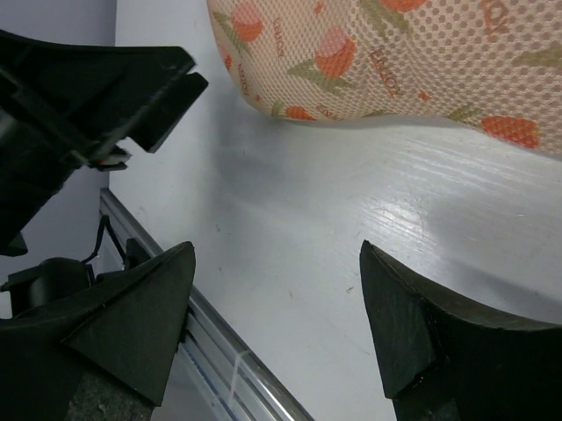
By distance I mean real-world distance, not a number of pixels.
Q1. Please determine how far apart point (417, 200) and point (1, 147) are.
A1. 24.4 cm.

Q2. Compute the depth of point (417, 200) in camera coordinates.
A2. 18.0 cm.

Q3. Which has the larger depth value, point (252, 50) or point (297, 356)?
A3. Point (297, 356).

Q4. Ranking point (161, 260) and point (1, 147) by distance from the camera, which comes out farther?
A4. Point (1, 147).

